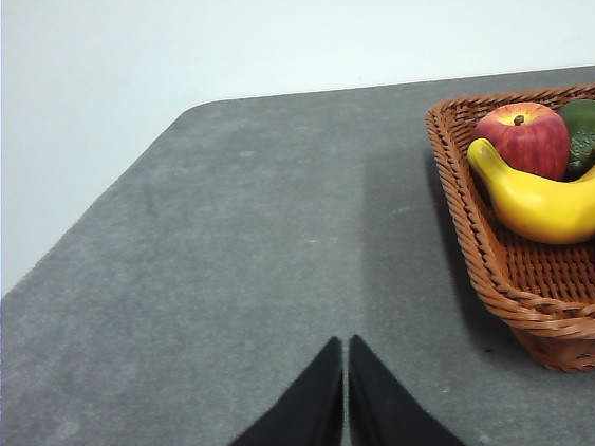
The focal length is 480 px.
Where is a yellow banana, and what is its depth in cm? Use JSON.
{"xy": [541, 208], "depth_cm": 29.2}
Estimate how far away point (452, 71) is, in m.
0.692
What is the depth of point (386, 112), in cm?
61.4
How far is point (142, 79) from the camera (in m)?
0.700
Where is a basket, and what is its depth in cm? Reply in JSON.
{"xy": [576, 321], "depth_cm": 19.9}
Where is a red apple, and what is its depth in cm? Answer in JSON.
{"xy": [526, 133], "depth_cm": 32.5}
